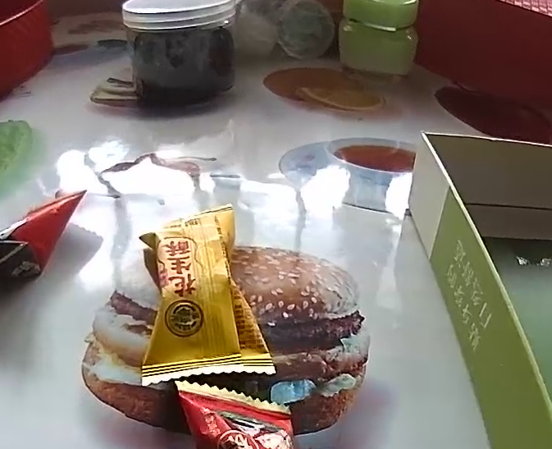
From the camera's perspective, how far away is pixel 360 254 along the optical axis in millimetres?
196

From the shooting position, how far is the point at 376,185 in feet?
0.768

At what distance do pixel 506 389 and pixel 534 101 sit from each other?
0.279m

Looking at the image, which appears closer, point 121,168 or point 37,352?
point 37,352

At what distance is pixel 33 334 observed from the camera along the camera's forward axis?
0.531ft

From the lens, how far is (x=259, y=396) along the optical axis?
0.472ft

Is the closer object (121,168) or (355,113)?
(121,168)

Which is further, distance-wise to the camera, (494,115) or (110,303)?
(494,115)

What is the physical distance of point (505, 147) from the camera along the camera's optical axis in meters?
0.204

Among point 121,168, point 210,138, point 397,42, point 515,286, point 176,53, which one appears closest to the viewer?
point 515,286

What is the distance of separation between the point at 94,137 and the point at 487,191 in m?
0.207

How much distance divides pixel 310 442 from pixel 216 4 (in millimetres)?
247

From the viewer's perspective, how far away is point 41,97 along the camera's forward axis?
0.325m

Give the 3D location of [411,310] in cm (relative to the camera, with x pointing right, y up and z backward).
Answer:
(4.9, -2.9, -17.4)

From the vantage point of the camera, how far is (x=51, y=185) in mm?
235

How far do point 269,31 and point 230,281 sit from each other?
10.02 inches

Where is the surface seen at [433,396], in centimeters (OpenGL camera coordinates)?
(5.0, -5.2, -14.6)

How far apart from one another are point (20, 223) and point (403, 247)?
0.152 meters

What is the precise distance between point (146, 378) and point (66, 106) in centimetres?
23.7

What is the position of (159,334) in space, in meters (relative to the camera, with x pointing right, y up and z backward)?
(-0.035, -0.032, -0.146)

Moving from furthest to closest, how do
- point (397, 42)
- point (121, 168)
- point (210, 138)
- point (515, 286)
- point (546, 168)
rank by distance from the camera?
point (397, 42), point (210, 138), point (121, 168), point (546, 168), point (515, 286)

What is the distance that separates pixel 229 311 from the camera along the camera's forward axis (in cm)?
15.2

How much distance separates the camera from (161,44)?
0.290 m
